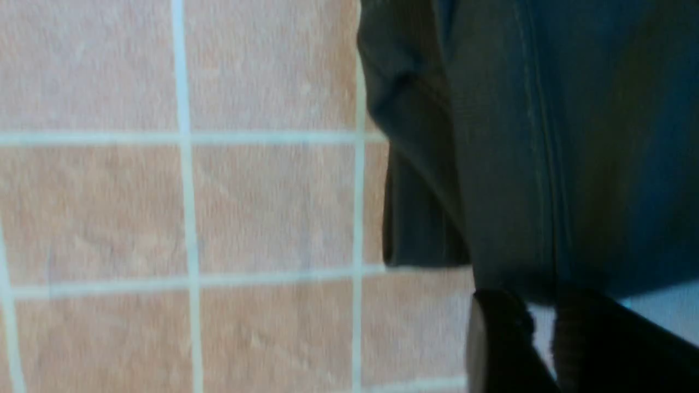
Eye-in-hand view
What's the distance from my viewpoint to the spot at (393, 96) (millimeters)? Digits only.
126
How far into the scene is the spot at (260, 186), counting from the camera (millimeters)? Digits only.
138
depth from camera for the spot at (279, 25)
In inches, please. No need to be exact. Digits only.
5
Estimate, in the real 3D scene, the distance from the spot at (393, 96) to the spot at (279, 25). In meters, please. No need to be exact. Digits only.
0.04
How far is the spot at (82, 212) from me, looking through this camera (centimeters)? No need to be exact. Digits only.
13
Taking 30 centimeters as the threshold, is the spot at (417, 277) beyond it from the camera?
No
